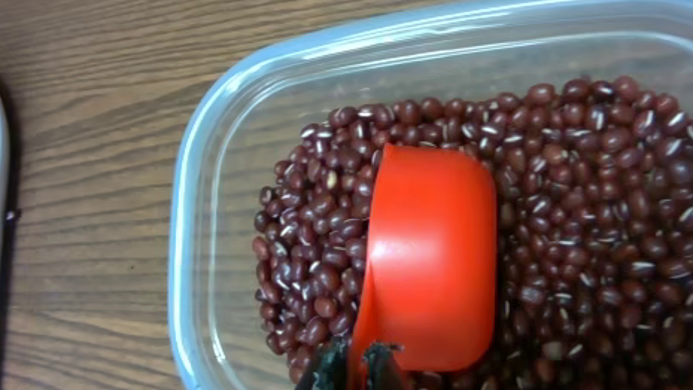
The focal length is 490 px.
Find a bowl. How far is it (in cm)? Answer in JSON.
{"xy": [669, 34], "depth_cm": 10.9}
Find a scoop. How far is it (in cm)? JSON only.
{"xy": [426, 302], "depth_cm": 11.5}
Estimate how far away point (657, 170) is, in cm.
13.0
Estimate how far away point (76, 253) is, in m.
0.256
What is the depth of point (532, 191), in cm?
14.0
